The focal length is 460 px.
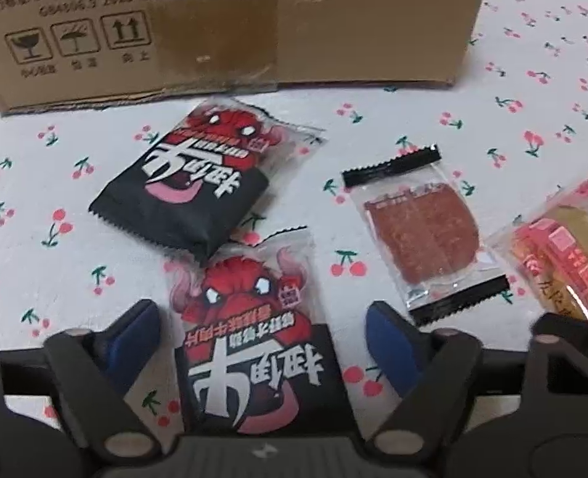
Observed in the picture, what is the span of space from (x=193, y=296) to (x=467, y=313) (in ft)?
0.34

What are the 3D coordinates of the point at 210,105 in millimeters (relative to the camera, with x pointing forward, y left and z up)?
(198, 37, 60)

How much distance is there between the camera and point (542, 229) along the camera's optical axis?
174 mm

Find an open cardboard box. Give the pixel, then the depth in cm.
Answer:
[208, 33], 18.2 cm

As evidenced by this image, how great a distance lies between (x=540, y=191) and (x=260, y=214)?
13.6cm

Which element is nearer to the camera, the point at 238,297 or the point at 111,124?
the point at 238,297

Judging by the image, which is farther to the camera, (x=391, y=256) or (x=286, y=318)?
(x=391, y=256)

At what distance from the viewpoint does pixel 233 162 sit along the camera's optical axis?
0.567 feet

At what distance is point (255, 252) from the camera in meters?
0.17

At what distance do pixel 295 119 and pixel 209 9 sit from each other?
0.07 metres

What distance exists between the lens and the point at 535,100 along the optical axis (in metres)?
0.23

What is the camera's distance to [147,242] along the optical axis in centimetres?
17.6

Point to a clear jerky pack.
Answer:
(424, 237)

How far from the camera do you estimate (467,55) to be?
24.7 cm

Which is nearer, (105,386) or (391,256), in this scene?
(105,386)

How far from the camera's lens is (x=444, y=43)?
0.20 metres

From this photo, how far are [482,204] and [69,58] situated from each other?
0.20 metres

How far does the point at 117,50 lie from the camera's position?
182mm

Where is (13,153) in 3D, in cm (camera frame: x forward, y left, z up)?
(19.4, 13.9, 4.0)
